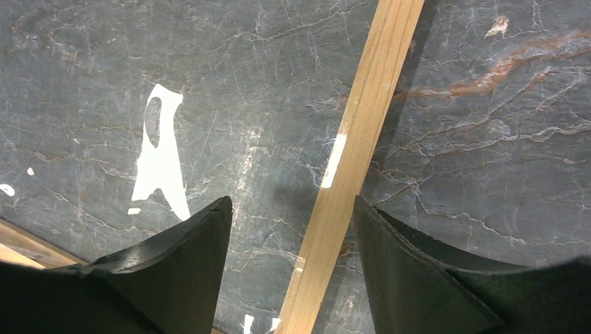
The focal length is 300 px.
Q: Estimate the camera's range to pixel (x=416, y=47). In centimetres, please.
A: 15.1 centimetres
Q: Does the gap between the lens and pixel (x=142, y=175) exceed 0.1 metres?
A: yes
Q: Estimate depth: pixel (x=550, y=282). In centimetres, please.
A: 3.9 centimetres
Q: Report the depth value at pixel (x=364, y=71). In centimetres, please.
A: 15.3 centimetres
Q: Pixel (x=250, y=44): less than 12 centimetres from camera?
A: no
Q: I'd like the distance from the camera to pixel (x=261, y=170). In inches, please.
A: 7.1 inches
